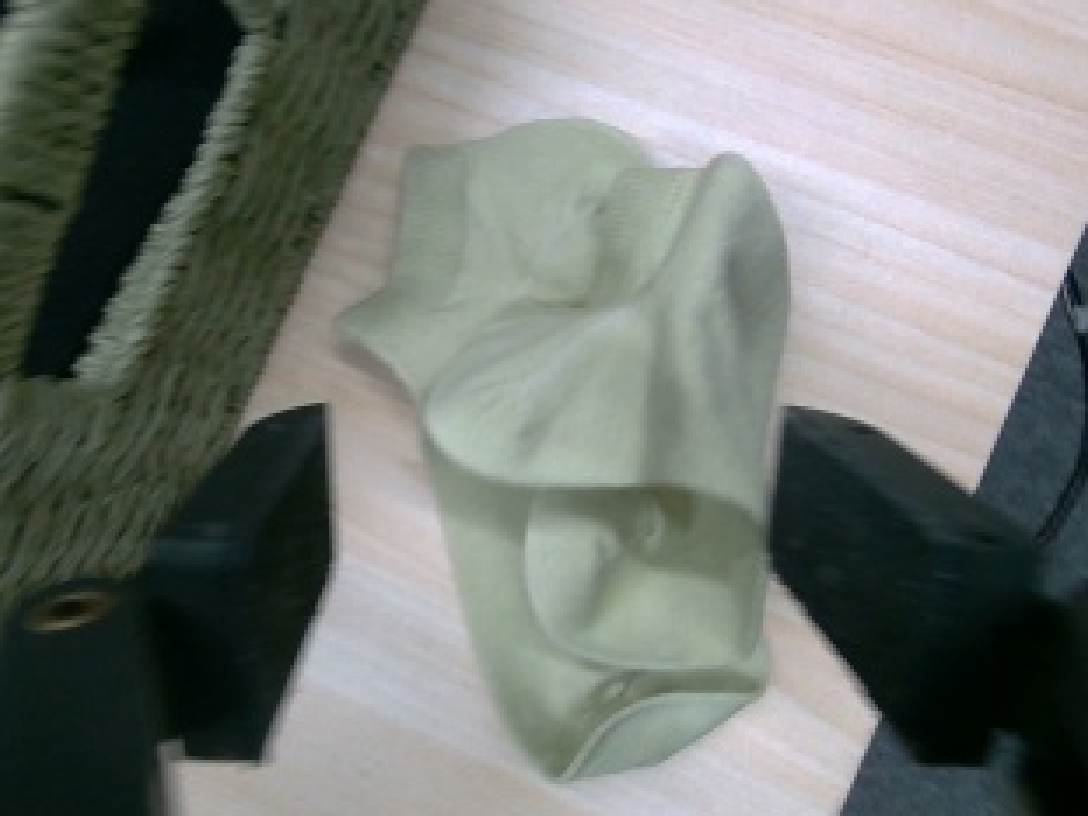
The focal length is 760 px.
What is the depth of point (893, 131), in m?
0.20
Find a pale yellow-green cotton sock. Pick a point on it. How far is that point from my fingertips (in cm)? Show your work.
Where the fingertips would meet: at (544, 457), depth ≈ 11.2 cm
Pale yellow-green cotton sock: at (533, 274), depth ≈ 20.8 cm
Forward = object depth - fingertip depth = 20.8 - 11.2 = 9.6 cm
Right of the fingertips ≈ 0.5 cm
Down from the fingertips ≈ -4.4 cm
Distance = sqrt(forward^2 + right^2 + down^2) = sqrt(9.6^2 + 0.5^2 + (-4.4)^2) = 10.6 cm
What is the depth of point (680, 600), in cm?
20.0
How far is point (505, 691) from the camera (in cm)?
21.2
